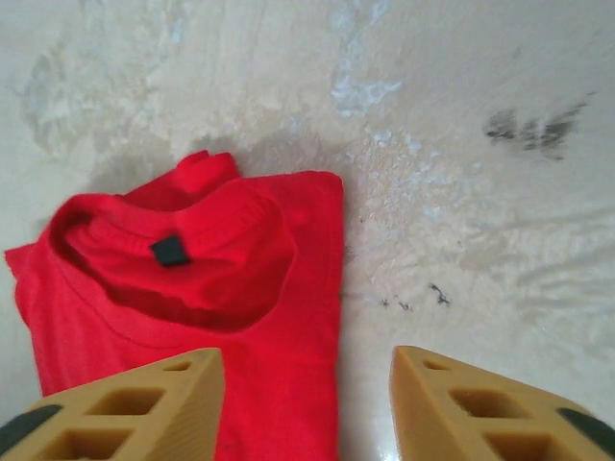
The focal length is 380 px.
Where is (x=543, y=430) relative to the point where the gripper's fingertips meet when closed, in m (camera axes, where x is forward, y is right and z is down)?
(-0.036, 0.036, -0.002)

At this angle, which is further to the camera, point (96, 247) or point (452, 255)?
point (96, 247)

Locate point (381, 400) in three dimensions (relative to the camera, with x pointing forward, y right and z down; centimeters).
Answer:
(17.7, 3.6, 8.1)

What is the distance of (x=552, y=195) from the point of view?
0.142 m

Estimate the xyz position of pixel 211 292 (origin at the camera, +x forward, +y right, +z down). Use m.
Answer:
(0.191, -0.047, 0.032)

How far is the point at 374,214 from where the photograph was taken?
0.573ft

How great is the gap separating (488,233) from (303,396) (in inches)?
4.33

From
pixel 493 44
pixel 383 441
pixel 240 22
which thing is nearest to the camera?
pixel 493 44

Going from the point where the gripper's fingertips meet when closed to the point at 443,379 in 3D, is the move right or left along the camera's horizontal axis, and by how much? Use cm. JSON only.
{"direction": "right", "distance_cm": 2.6}

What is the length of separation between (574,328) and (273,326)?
117 millimetres

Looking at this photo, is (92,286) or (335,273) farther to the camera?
(92,286)

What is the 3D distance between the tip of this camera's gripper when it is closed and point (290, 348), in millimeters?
78

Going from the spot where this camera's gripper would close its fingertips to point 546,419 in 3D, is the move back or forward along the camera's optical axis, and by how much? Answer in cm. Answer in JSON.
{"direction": "back", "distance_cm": 3.4}

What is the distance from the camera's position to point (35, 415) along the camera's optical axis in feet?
0.202

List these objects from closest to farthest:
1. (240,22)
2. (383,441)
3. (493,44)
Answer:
1. (493,44)
2. (383,441)
3. (240,22)

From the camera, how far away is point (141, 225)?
0.202m

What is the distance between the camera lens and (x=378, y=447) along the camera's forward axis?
179 millimetres

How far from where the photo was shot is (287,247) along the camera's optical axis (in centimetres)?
18.2

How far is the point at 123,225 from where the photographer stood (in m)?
0.206

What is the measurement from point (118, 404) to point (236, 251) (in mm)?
122

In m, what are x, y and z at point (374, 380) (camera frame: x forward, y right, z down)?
(0.178, 0.033, 0.072)

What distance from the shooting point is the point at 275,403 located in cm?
17.9

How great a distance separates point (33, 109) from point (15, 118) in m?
0.026

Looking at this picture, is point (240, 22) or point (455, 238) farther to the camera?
point (240, 22)

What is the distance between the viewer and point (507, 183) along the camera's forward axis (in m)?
0.149

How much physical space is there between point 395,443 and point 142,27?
0.910 ft

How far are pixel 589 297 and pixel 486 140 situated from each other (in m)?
0.070
